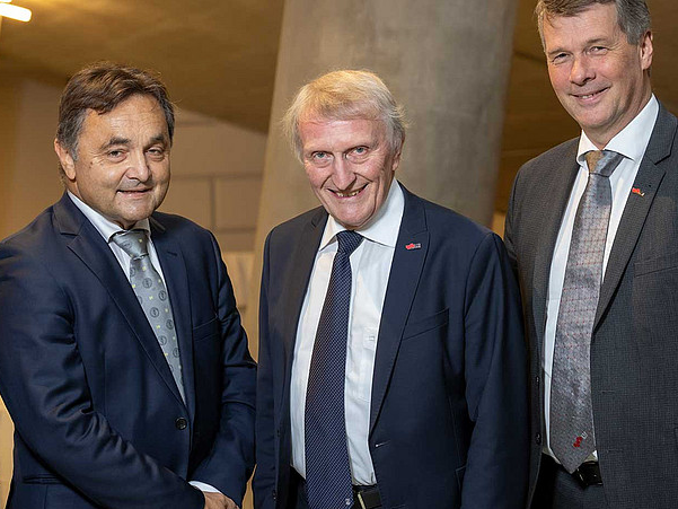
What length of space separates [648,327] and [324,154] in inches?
27.9

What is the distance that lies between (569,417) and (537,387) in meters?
0.10

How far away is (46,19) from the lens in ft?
31.0

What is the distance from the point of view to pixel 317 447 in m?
2.03

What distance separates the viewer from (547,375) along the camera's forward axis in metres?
2.15

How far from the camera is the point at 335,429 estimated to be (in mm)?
2023

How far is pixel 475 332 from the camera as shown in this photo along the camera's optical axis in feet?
6.64

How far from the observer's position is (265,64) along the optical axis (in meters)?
10.1

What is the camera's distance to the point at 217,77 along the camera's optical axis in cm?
1072

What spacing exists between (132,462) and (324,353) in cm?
43

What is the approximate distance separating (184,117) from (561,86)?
10236 millimetres

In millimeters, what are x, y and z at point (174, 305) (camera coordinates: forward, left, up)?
(2146, 346, -107)

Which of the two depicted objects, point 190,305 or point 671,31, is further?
point 671,31

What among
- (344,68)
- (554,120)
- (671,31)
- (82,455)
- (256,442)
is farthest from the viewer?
(554,120)

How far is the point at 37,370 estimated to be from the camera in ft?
6.26

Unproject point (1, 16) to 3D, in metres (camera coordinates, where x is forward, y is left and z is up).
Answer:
(9.26, 3.08, 2.18)

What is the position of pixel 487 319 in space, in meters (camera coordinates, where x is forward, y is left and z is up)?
(2.03, -0.29, -0.13)

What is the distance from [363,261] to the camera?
83.5 inches

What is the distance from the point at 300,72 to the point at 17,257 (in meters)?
2.10

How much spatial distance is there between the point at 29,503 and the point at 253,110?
32.7ft

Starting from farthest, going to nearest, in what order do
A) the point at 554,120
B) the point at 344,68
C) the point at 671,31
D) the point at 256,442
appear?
the point at 554,120, the point at 671,31, the point at 344,68, the point at 256,442

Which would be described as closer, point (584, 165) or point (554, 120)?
point (584, 165)

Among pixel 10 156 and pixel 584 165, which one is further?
pixel 10 156
